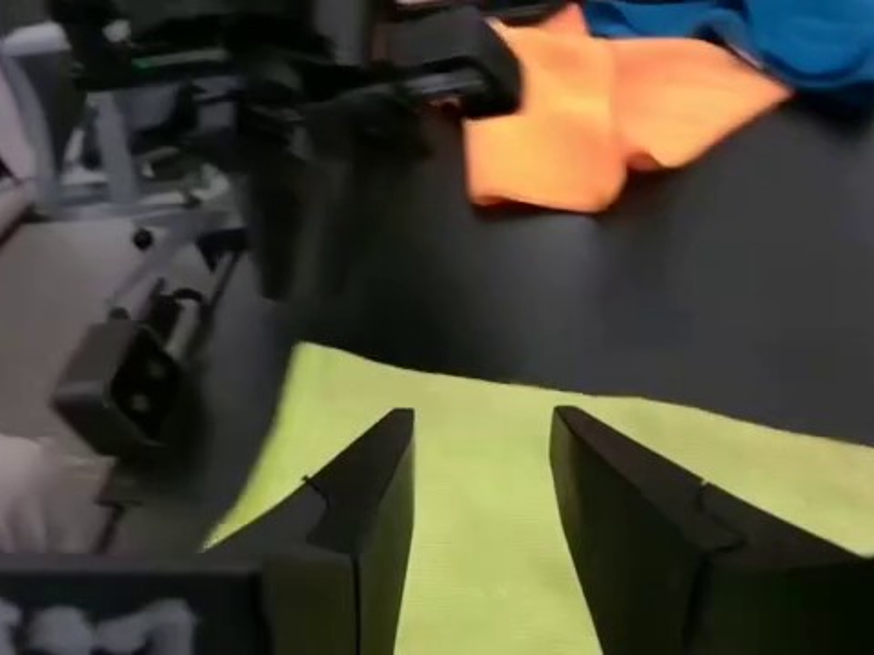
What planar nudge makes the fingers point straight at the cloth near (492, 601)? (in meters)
right by 0.013 m / down by 0.099 m
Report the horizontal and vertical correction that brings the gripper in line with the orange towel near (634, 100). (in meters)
right by 0.127 m / up by 0.062 m
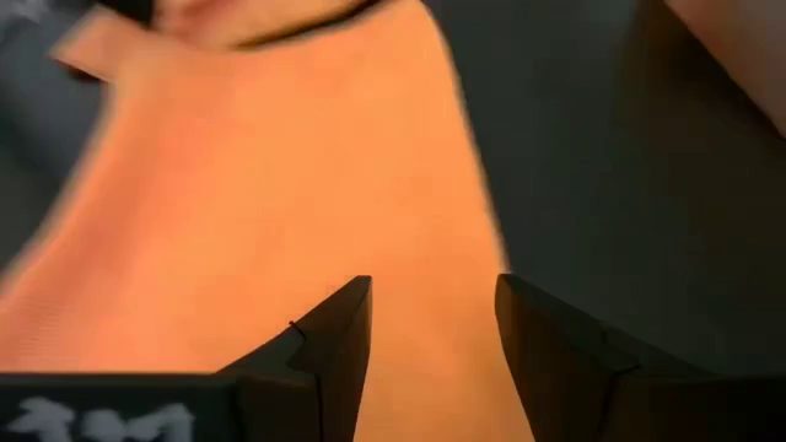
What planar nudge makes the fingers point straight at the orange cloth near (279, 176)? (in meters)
left by 0.069 m / up by 0.008 m
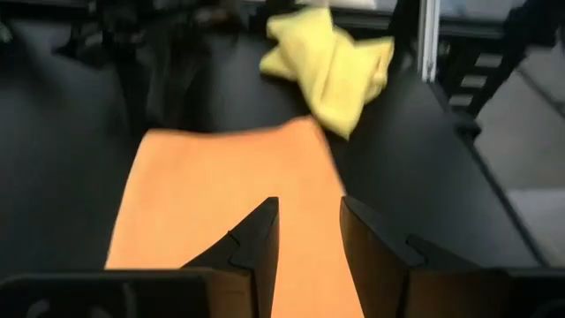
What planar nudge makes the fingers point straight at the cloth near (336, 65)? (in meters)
right by 0.048 m / up by 0.047 m
